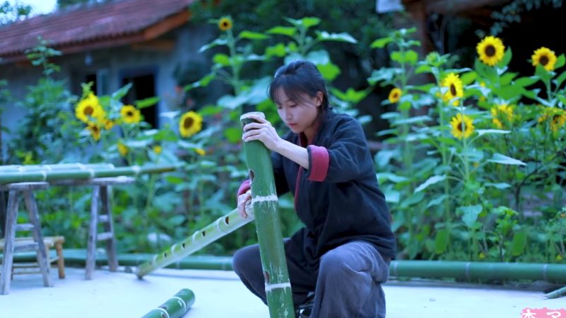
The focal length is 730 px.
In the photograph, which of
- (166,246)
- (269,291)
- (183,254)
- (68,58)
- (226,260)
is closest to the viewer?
(269,291)

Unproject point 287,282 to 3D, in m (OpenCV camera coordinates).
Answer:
(0.02, 0.47, 2.75)

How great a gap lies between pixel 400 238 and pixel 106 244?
2124 mm

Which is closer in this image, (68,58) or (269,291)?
(269,291)

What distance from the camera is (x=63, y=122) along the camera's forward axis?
632cm

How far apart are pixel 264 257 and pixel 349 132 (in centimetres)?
60

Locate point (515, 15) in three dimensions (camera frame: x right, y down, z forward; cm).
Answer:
(176, -109, 551)

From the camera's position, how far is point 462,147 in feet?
14.4

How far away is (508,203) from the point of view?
4475 millimetres

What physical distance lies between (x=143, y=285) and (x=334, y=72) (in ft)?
8.23

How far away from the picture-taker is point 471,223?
4.04 metres

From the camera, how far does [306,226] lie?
10.5 ft

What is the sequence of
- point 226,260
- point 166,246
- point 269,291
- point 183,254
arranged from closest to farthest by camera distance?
1. point 269,291
2. point 183,254
3. point 226,260
4. point 166,246

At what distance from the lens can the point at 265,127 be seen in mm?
2732

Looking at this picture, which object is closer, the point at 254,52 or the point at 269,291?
the point at 269,291

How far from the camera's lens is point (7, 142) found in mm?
6188

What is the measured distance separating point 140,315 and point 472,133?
2179 mm

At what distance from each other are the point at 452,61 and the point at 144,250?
2788mm

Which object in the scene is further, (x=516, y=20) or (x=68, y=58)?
(x=68, y=58)

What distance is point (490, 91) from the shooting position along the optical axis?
15.0 feet

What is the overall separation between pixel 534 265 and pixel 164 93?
685 cm

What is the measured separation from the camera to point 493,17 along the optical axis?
588cm

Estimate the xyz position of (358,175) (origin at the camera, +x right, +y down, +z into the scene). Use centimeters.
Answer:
(29, 7, 284)
